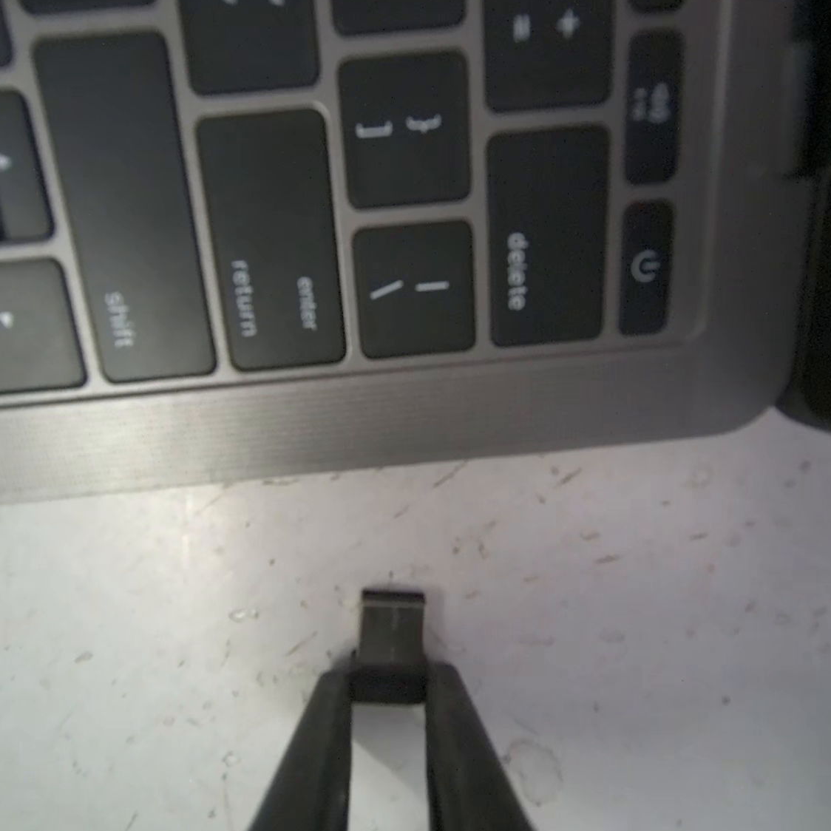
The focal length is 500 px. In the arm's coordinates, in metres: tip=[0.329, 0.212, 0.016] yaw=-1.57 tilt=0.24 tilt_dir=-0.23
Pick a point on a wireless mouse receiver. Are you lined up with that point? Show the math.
Wireless mouse receiver: pixel (392, 631)
Where the gripper would land: (384, 695)
Error right in the picture ≈ 0.002 m
Error up in the picture ≈ 0.013 m
Picture right, in the arm's axes = (cos(yaw), sin(yaw)) = (cos(-1.57), sin(-1.57)) = (0.001, -1.000)
Picture up, in the arm's axes = (-sin(yaw), cos(yaw)) = (1.000, 0.001)
Move = error right · picture right + error up · picture up = 0.002 · (0.001, -1.000) + 0.013 · (1.000, 0.001) = (0.013, -0.002) m
Goal = tip + move = (0.329, 0.212) + (0.013, -0.002) = (0.342, 0.210) m
Length of the move = √(0.013² + (-0.002)²) = 0.013 m
Lined up (within 0.02 m)? 0.013 < 0.02, so yes
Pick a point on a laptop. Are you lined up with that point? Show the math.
Laptop: pixel (219, 432)
Where the gripper would land: (384, 695)
Error right in the picture ≈ -0.025 m
Error up in the picture ≈ 0.051 m
Picture right, in the arm's axes = (cos(yaw), sin(yaw)) = (cos(-1.57), sin(-1.57)) = (0.001, -1.000)
Picture up, in the arm's axes = (-sin(yaw), cos(yaw)) = (1.000, 0.001)
Move = error right · picture right + error up · picture up = -0.025 · (0.001, -1.000) + 0.051 · (1.000, 0.001) = (0.051, 0.025) m
Goal = tip + move = (0.329, 0.212) + (0.051, 0.025) = (0.380, 0.237) m
Length of the move = √(0.051² + 0.025²) = 0.057 m
Lined up (within 0.02 m)? 0.057 ≥ 0.02, so no
